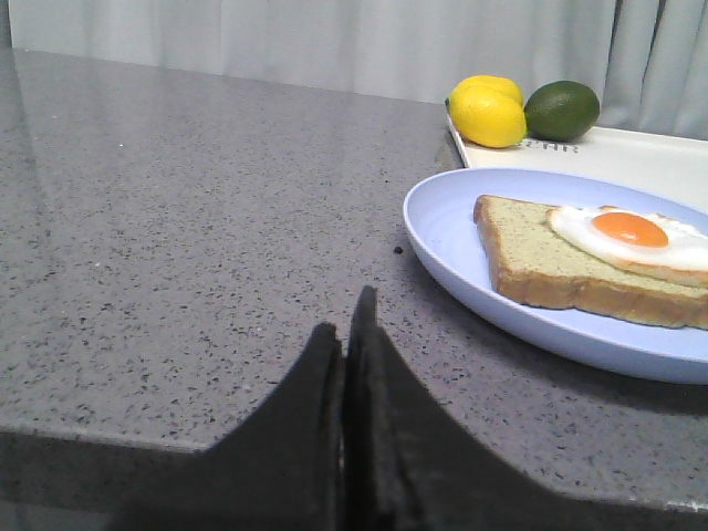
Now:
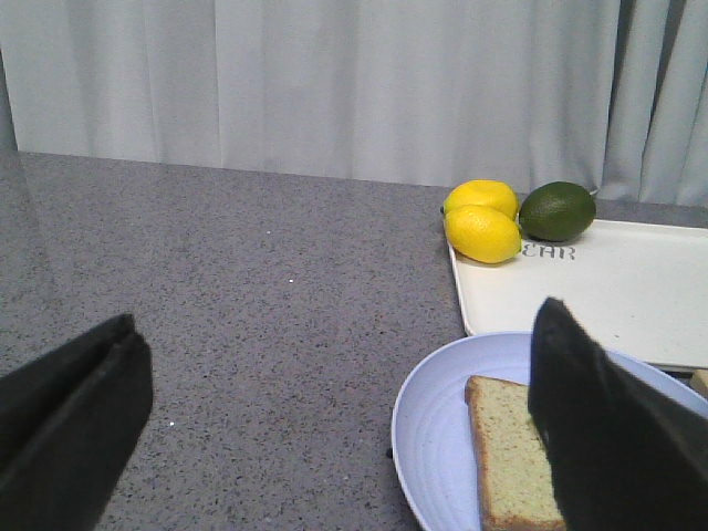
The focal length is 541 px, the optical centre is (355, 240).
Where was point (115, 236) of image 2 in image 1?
[112, 104]
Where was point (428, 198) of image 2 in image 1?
[430, 109]
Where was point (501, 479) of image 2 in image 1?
[516, 252]
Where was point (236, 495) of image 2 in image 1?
[240, 263]
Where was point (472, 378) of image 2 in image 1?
[483, 196]
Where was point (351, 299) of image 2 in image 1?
[355, 159]
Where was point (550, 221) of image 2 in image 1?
[555, 115]
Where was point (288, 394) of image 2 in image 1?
[292, 209]
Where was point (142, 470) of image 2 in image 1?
[141, 241]
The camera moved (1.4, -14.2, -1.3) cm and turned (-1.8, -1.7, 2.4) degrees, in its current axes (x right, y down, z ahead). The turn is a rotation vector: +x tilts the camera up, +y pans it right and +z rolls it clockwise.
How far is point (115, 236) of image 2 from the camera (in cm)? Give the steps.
Match in image 1: (112, 104)
Lens distortion: small
With the camera's turn undone = (112, 104) rotated by (1.8, 1.7, -2.4) degrees = (123, 98)
Shift in y = 98 - 236 = -138 px
Pixels from centre = 98 - 240 = -142 px
Depth = (focal length × move down - pixels from centre × move ahead) / shift = (541 × (-14.2) - (-142) × (-1.3)) / (-138) = (-7682.2 - 184.6) / (-138) = -7866.8 / (-138) = 57.0 cm
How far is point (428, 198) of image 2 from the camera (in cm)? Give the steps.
Match in image 1: (430, 109)
Lens distortion: small
With the camera's turn undone = (430, 109) rotated by (1.8, 1.7, -2.4) degrees = (441, 87)
Shift in y = 87 - 198 = -111 px
Pixels from centre = 87 - 240 = -153 px
Depth = (focal length × move down - pixels from centre × move ahead) / shift = (541 × (-14.2) - (-153) × (-1.3)) / (-111) = (-7682.2 - 198.9) / (-111) = -7881.1 / (-111) = 71.0 cm
